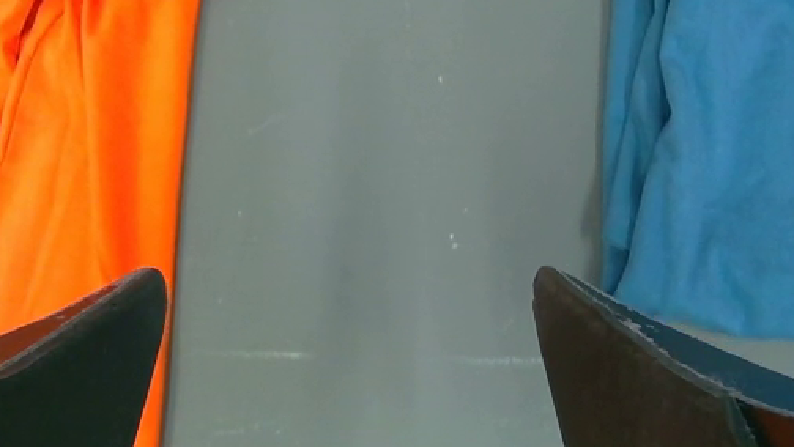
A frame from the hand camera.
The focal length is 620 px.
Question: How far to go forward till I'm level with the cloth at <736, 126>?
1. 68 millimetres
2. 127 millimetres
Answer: 2

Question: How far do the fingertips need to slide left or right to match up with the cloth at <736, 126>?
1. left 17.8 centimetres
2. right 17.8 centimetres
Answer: 2

